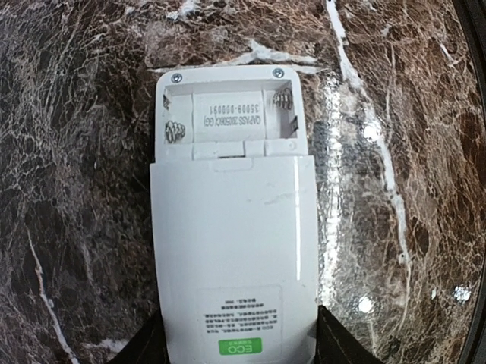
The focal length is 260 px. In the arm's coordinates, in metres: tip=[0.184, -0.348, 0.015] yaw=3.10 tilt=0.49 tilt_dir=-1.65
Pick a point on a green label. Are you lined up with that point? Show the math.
Green label: pixel (240, 346)
Where the gripper would land: (242, 320)
Gap right in the image ≈ -0.002 m
Gap up in the image ≈ -0.003 m
Image right, in the arm's axes = (cos(yaw), sin(yaw)) = (cos(3.10), sin(3.10)) = (-0.999, 0.042)
Image up, in the arm's axes = (-sin(yaw), cos(yaw)) = (-0.042, -0.999)
Move = gap right × image right + gap up × image up = -0.002 × (-0.999, 0.042) + (-0.003) × (-0.042, -0.999) = (0.002, 0.003) m
Goal = tip + move = (0.184, -0.348) + (0.002, 0.003) = (0.186, -0.345) m
Distance to move = √(0.002² + 0.003²) = 0.004 m
Lined up (within 0.02 m)? 0.004 < 0.02, so yes
